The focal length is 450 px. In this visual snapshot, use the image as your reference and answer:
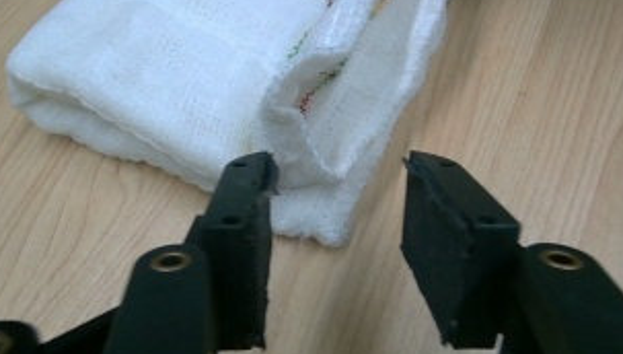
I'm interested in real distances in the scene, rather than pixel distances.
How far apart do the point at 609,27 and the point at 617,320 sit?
0.523ft

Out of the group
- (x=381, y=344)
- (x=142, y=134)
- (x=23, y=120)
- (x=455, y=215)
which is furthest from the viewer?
(x=23, y=120)

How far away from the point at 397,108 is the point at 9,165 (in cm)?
14.5

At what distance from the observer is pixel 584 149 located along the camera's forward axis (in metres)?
0.152

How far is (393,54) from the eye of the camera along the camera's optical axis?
153 millimetres

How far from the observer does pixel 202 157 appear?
142 mm

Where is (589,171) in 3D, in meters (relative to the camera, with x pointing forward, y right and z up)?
(0.148, 0.092, 0.002)

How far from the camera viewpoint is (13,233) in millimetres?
152

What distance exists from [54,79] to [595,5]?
0.682 feet

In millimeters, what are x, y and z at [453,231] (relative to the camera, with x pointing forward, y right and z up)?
(82, 26, -10)

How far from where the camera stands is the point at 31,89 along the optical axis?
159 millimetres

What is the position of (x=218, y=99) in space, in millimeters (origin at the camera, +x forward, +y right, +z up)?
(152, -31, 26)

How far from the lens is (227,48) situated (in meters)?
0.161

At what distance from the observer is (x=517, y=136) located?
15.6cm

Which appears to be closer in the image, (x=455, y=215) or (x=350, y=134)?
(x=455, y=215)

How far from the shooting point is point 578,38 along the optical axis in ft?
0.579

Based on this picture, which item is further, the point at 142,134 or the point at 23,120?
the point at 23,120

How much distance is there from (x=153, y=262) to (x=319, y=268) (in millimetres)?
72

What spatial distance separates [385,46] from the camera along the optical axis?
0.514 feet

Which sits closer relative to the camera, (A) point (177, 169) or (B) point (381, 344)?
(B) point (381, 344)

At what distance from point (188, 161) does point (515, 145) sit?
111 millimetres

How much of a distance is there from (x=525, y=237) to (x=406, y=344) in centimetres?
5.1

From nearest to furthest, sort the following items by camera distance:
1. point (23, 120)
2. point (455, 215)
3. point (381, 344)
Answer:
point (455, 215), point (381, 344), point (23, 120)
